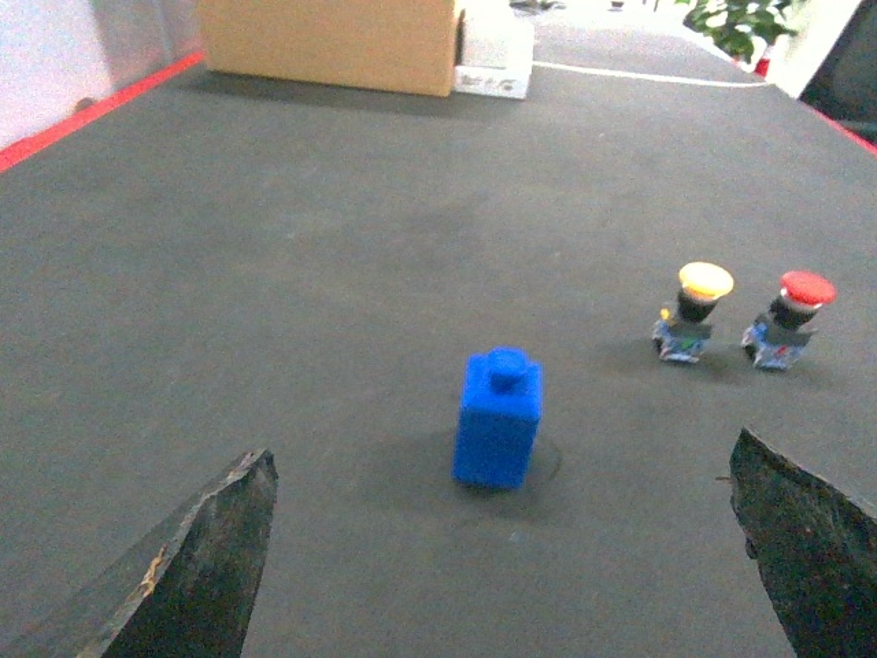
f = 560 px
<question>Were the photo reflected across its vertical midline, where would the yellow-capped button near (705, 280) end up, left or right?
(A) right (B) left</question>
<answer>(B)</answer>
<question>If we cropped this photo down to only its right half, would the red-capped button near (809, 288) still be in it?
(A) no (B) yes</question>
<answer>(B)</answer>
